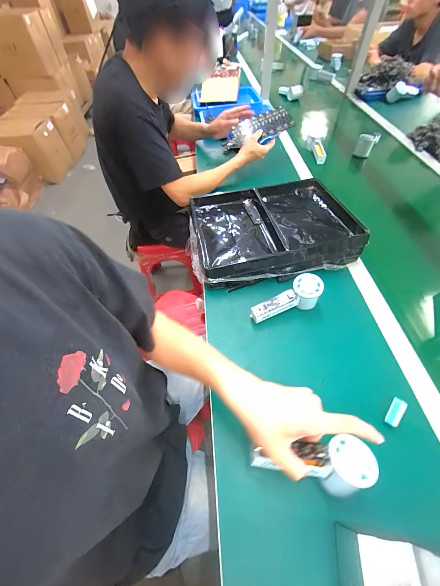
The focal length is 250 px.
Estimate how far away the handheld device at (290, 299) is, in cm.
50.7
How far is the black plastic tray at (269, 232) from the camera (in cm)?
63.3
